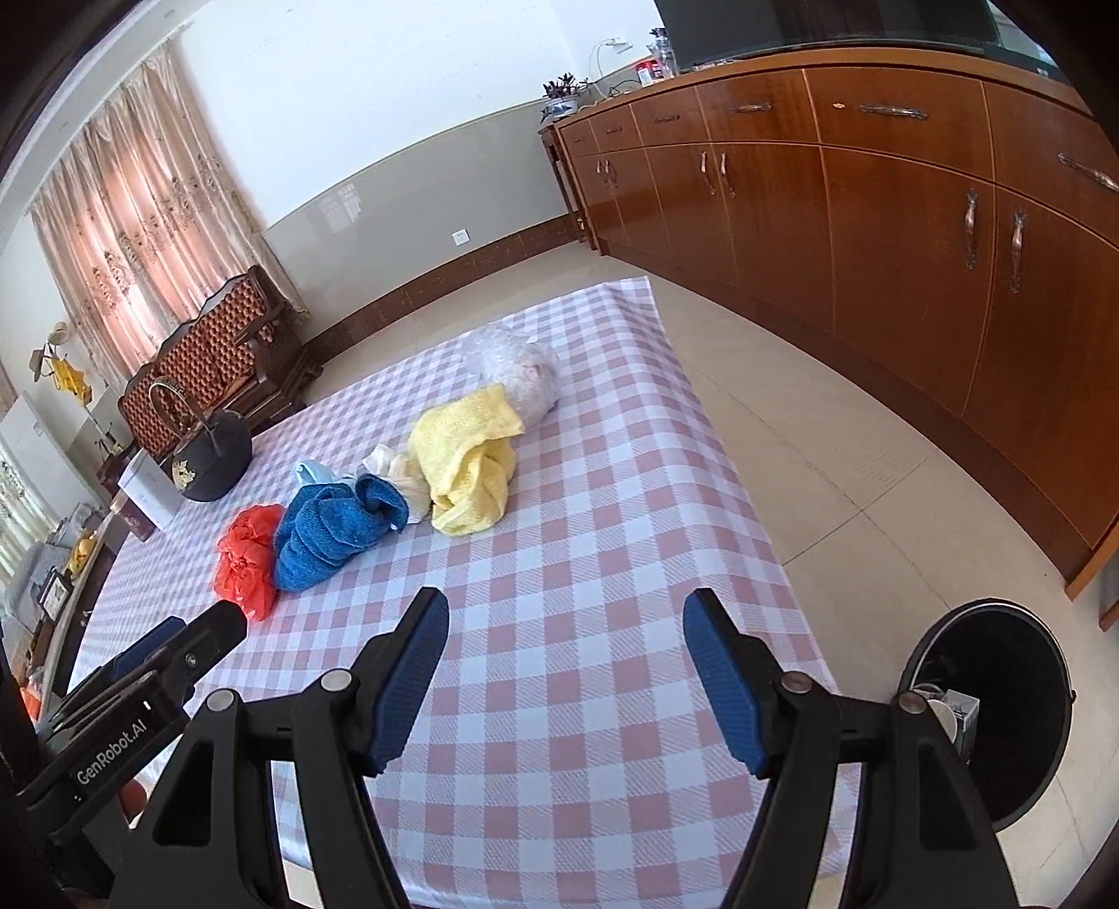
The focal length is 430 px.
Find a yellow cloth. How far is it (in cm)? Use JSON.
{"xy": [460, 446], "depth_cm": 21.8}
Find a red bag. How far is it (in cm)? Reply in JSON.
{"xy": [246, 554], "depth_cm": 25.4}
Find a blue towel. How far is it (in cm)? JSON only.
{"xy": [332, 522], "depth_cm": 23.8}
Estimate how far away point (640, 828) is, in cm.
11.3
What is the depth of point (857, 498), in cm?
65.3
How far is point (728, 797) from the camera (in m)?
0.111
